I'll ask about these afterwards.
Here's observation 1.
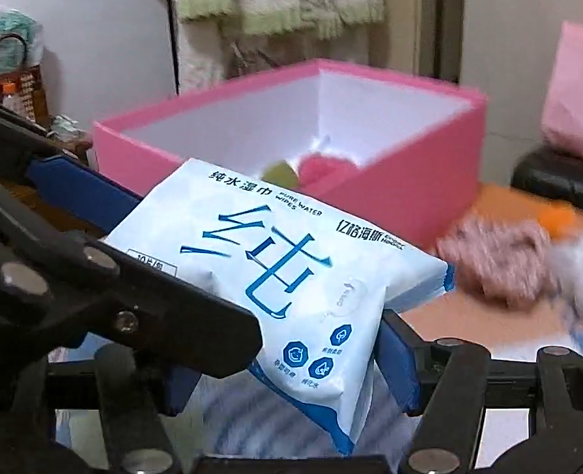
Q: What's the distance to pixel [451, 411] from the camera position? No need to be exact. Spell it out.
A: Seven centimetres
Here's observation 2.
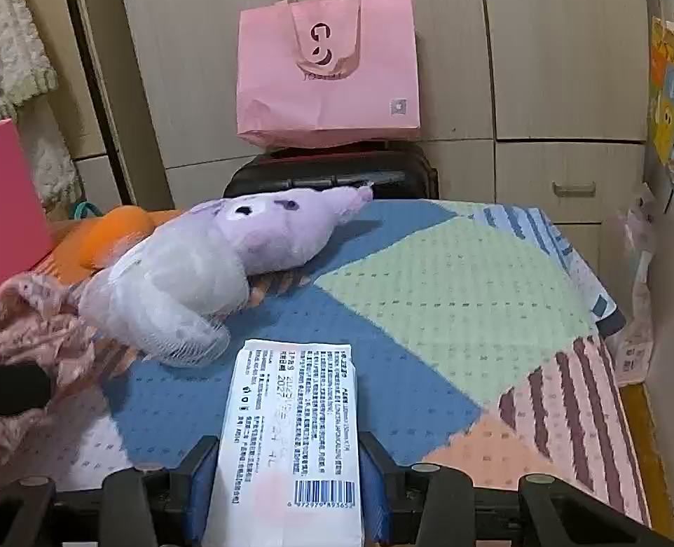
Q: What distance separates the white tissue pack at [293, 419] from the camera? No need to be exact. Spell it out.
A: Fourteen centimetres
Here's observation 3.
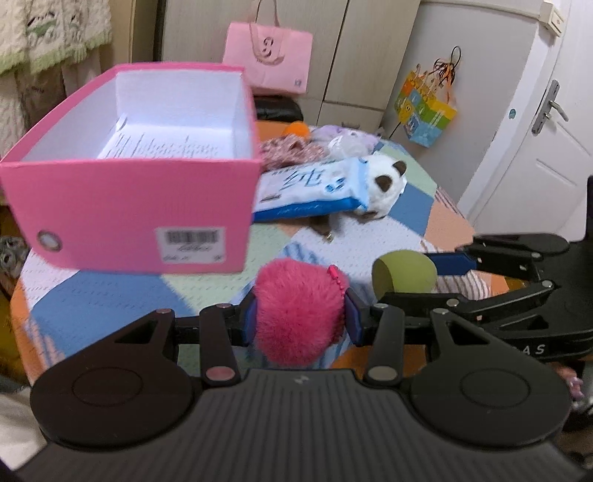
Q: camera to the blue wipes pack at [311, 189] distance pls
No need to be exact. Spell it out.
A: Twenty-six centimetres
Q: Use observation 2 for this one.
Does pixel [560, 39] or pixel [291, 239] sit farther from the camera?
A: Pixel [560, 39]
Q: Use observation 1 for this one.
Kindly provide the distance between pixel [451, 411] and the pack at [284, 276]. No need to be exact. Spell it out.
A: Eight centimetres
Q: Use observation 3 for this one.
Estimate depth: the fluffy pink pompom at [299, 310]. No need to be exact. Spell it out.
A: Thirteen centimetres
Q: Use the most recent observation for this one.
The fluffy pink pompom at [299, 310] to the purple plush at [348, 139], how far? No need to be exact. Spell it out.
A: Twenty-nine centimetres
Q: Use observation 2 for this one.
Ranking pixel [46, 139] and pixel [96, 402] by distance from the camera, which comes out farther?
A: Pixel [46, 139]
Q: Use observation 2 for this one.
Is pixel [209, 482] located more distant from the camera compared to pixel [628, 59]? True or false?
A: False
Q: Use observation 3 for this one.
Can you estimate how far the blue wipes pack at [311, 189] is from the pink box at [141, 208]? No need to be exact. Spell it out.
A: Fifteen centimetres
